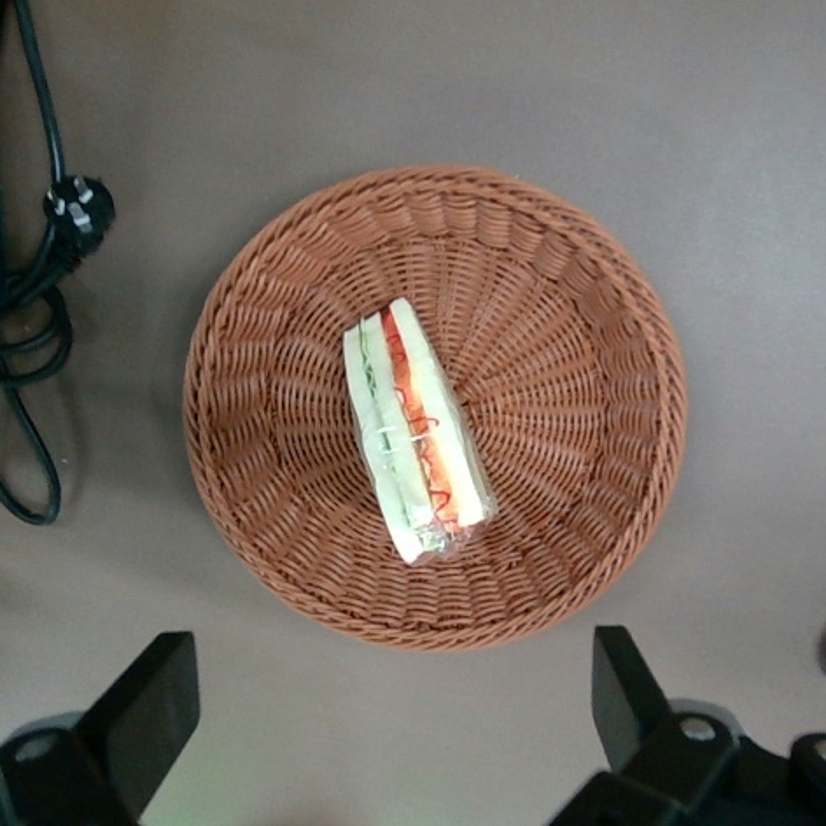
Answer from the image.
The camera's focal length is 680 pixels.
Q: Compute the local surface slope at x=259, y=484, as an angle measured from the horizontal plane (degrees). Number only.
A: 57
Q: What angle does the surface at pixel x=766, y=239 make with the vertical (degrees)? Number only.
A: 90
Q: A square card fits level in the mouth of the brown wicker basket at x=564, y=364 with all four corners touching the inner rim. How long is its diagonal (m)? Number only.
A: 0.272
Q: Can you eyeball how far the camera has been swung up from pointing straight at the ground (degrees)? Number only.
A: 15
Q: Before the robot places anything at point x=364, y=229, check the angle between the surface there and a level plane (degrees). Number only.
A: 58
